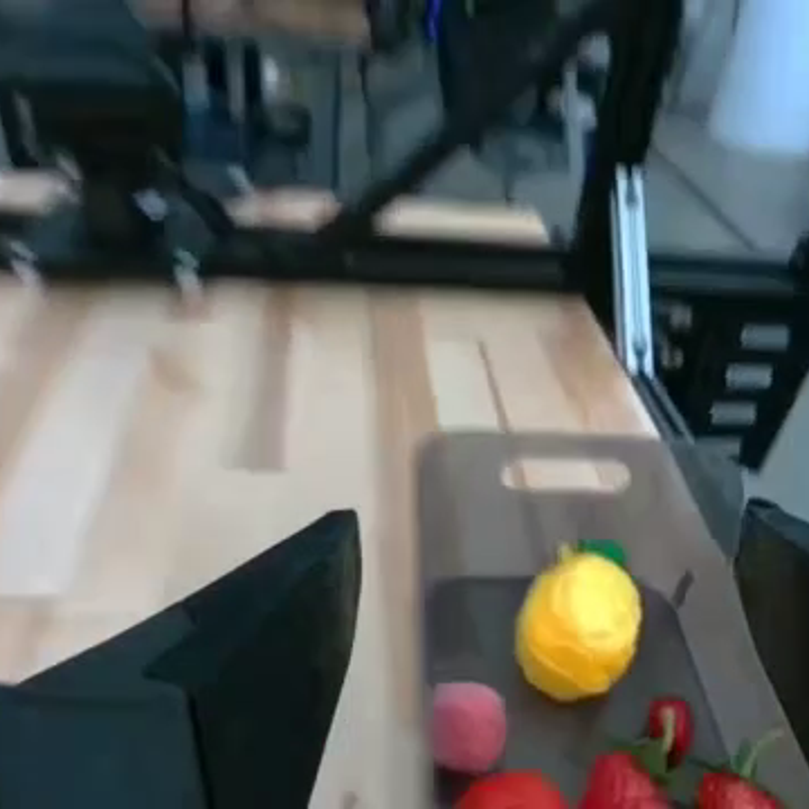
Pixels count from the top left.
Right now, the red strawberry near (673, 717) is 8in from the gripper tips.
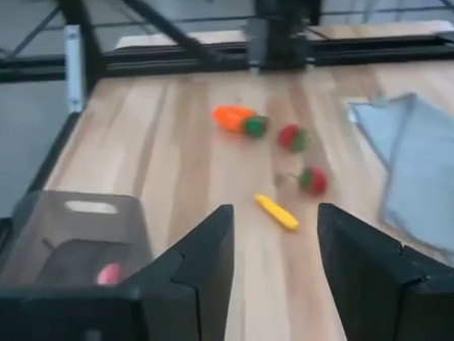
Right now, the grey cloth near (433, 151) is 17in from the gripper tips.
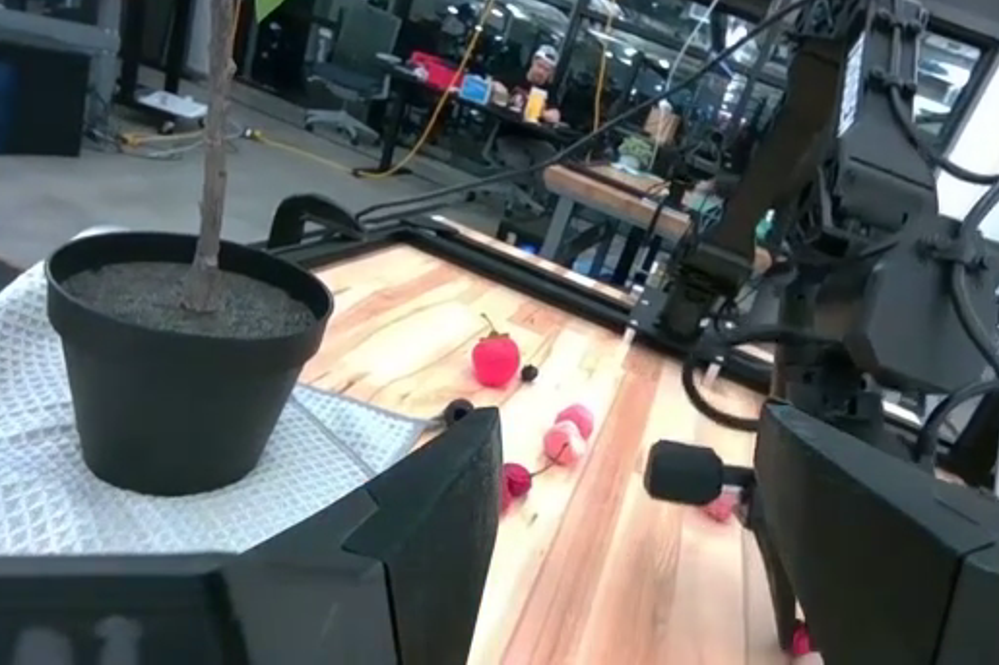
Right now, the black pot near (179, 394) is 10in from the gripper tips.
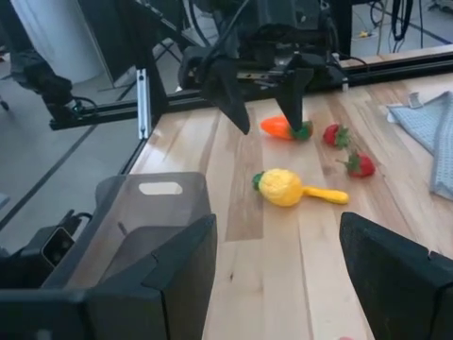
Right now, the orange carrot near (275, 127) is 17in from the gripper tips.
